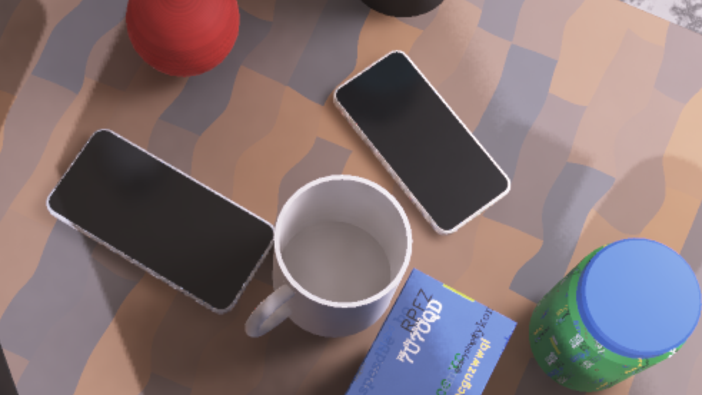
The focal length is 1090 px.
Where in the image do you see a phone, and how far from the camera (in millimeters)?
(162,221), 787 millimeters

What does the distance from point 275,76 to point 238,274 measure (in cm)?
16.1

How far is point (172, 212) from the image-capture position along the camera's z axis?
790mm

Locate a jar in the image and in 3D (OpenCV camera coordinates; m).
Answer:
(615, 315), at (0.159, 0.071, 0.665)

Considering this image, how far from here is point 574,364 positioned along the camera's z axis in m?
0.721

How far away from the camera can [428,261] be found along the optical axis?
80.2 cm

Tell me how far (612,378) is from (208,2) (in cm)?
37.9

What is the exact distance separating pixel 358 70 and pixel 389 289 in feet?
0.718

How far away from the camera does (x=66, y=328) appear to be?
764mm

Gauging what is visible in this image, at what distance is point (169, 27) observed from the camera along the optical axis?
2.521ft

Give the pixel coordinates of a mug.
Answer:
[335, 258]

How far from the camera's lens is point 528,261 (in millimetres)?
808

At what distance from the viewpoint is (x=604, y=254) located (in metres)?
0.677

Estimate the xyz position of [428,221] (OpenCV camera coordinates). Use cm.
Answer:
(5.7, 1.8, 80.9)

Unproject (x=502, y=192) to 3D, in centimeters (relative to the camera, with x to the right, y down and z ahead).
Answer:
(11.2, -0.3, 81.5)

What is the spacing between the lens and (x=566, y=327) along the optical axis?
27.37 inches
